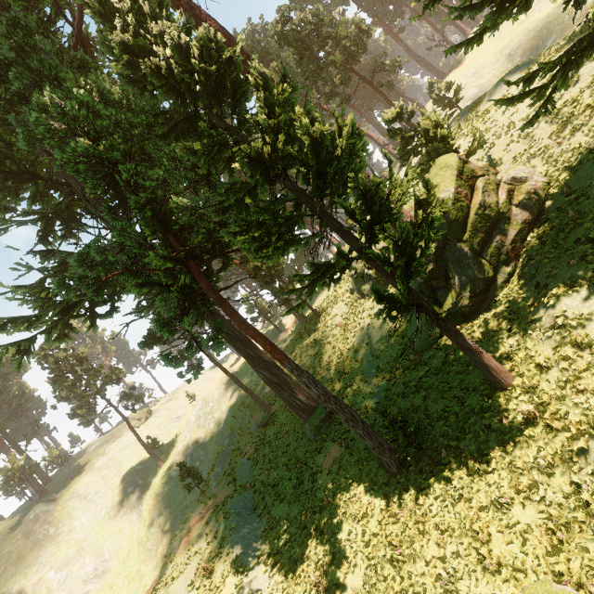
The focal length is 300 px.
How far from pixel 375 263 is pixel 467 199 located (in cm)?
720

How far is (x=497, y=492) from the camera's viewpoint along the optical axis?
10.2 m

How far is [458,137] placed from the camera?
85.6ft

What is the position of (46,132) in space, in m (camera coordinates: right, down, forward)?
(-10.94, -7.21, 12.99)

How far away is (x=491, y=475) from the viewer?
1073cm

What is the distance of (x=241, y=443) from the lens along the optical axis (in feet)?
104

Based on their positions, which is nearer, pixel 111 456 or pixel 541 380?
pixel 541 380

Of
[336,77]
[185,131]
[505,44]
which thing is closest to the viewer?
[185,131]

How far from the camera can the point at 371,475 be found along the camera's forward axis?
48.6 feet

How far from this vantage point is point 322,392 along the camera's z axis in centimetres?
1443

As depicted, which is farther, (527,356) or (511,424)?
(527,356)

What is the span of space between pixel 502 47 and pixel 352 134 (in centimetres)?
4467

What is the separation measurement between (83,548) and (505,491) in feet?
168

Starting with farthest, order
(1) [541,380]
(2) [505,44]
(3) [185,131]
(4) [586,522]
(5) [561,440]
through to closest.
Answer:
1. (2) [505,44]
2. (3) [185,131]
3. (1) [541,380]
4. (5) [561,440]
5. (4) [586,522]

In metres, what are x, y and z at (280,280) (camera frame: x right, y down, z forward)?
(-1.97, -1.97, 36.09)

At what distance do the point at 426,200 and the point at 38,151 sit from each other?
29911 millimetres

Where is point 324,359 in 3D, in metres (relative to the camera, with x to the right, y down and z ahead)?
(2.65, 6.07, 28.80)

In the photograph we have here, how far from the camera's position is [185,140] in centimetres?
1600

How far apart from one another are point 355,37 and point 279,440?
4081 cm

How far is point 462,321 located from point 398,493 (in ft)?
30.7

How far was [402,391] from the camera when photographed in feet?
58.7

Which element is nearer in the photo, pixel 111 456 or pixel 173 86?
pixel 173 86

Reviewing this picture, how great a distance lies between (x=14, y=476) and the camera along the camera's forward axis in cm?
5091
